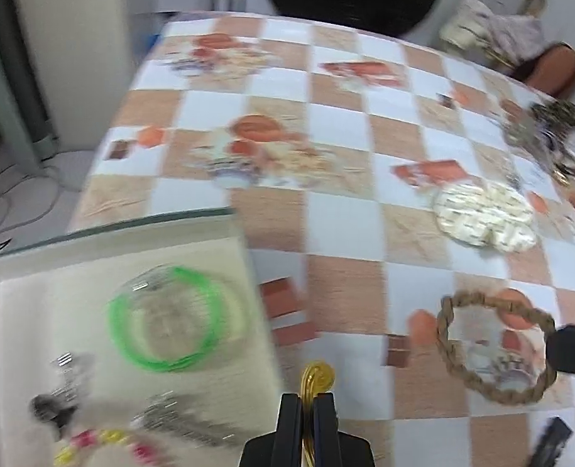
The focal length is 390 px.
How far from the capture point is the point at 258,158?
1.181ft

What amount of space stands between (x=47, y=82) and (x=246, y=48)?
733 mm

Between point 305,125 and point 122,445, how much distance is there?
33.3 cm

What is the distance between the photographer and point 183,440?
21.5 cm

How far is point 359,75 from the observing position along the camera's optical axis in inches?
18.11

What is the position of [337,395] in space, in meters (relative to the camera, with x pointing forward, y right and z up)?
(0.252, 0.035, -0.112)

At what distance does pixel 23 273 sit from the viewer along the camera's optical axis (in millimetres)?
257

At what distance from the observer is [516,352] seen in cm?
28.9

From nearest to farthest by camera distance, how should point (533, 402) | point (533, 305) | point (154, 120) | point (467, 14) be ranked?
1. point (533, 402)
2. point (533, 305)
3. point (154, 120)
4. point (467, 14)

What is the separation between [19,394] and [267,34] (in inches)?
19.45

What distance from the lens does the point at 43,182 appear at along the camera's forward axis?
98.8cm

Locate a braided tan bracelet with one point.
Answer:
(494, 347)

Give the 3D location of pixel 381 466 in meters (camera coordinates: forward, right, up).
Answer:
(0.226, 0.064, -0.158)

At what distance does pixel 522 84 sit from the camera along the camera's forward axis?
21.86 inches

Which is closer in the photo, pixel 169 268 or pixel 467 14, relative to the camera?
pixel 169 268

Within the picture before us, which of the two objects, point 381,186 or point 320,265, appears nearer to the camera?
point 320,265

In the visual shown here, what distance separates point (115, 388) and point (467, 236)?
1.028ft

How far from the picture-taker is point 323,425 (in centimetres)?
9.5
